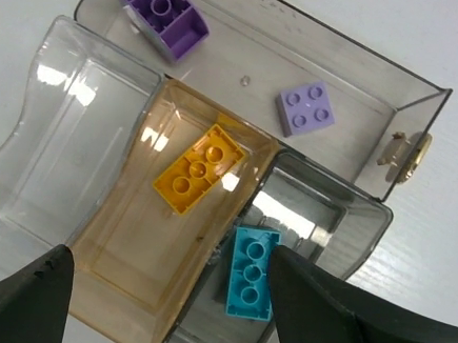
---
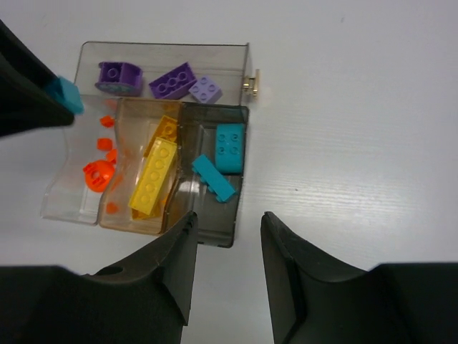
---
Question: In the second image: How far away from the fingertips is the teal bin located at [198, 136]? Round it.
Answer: 25 centimeters

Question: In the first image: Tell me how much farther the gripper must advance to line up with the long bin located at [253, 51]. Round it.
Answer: 20 centimeters

